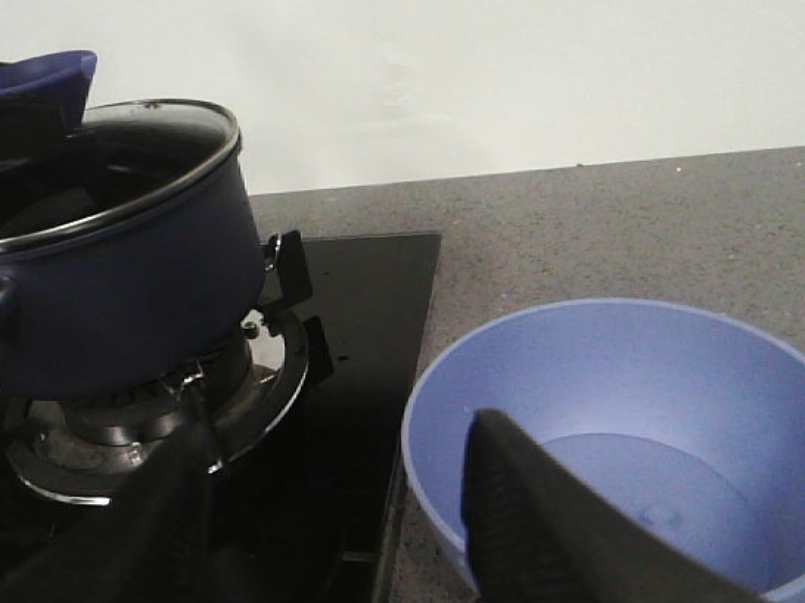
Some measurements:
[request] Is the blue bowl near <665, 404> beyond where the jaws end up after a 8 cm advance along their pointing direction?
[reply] Yep
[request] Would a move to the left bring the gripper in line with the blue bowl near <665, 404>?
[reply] Nope
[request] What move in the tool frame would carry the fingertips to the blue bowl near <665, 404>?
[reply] 14.3 cm right, 9.2 cm down, 17.2 cm forward
